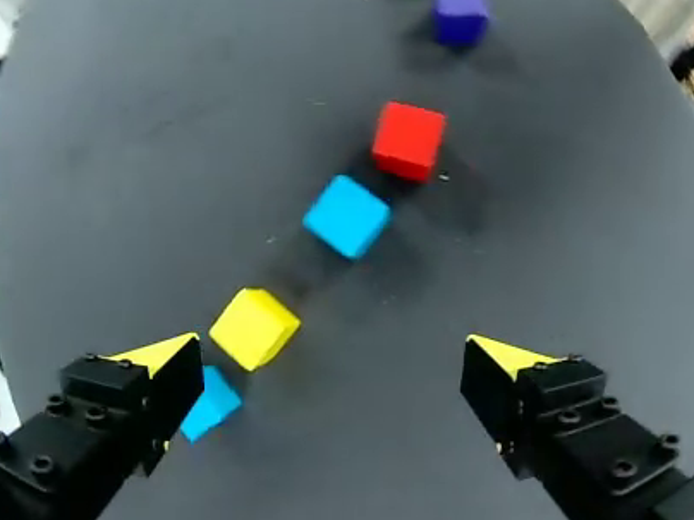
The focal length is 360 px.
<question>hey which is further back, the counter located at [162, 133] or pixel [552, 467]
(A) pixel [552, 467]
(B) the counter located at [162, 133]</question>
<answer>(B)</answer>
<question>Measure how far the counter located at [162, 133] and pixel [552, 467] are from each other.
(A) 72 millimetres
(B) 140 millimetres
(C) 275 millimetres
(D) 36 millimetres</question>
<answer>(C)</answer>
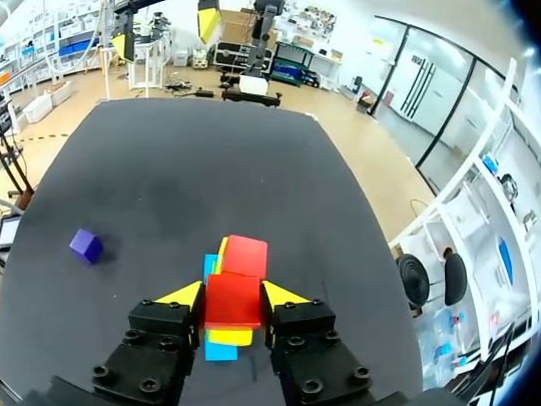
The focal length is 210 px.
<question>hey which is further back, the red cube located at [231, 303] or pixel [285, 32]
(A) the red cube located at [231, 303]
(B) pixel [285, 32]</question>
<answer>(B)</answer>
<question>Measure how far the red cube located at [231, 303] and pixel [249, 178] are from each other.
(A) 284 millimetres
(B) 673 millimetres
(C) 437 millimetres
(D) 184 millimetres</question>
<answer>(A)</answer>
